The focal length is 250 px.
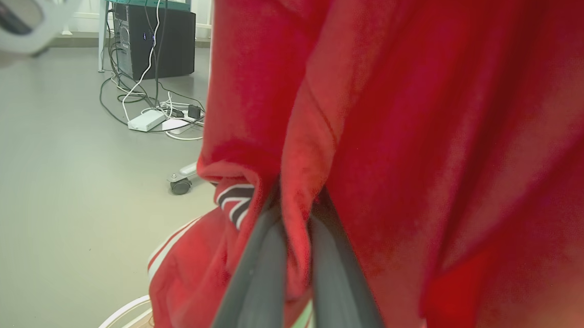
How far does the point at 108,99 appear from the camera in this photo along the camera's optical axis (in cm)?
137.7

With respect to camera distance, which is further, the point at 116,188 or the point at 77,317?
the point at 116,188

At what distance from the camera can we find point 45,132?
101.7cm

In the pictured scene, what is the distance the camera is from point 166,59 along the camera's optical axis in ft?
5.875

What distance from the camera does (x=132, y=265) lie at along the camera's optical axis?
2.080ft

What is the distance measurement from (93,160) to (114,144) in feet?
0.419

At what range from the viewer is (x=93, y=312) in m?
0.528

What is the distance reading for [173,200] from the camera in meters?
0.849

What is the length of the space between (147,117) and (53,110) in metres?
0.432

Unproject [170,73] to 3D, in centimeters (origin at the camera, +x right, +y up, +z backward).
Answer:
(-92.2, 69.0, -189.6)

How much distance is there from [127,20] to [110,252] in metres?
1.384

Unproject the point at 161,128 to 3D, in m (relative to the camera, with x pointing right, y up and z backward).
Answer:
(-0.637, 0.175, -1.235)

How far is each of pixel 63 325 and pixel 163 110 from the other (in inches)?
42.32

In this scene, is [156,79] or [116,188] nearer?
[116,188]

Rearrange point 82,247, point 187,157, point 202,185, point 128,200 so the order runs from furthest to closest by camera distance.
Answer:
point 187,157 > point 202,185 > point 128,200 > point 82,247

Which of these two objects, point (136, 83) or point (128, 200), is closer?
point (128, 200)

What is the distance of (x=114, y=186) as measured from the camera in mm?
846

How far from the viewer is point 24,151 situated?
0.894 m

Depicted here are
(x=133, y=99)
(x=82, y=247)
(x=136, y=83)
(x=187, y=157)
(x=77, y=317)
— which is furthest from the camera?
(x=136, y=83)

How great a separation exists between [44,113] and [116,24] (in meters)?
0.714

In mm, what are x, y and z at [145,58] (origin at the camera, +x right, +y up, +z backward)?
(-956, 690, -1622)

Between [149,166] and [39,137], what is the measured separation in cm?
47.7

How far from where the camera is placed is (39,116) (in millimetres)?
1101
